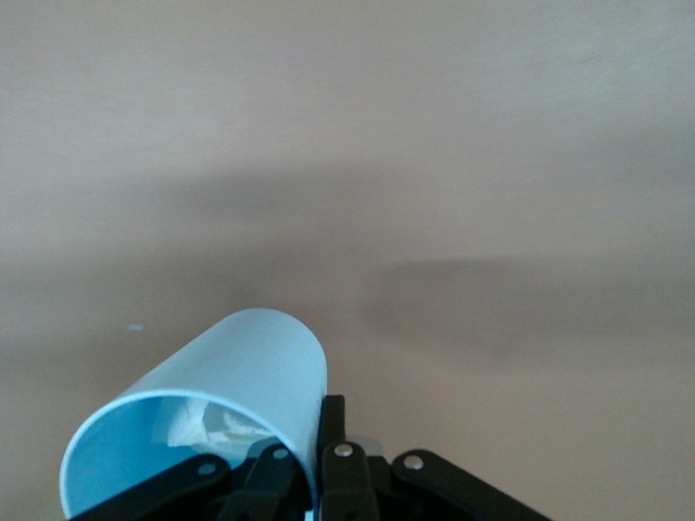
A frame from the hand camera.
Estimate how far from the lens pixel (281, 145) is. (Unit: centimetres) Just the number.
26.6
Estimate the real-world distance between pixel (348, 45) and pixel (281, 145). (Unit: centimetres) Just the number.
7.1
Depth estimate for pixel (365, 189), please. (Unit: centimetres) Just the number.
26.6
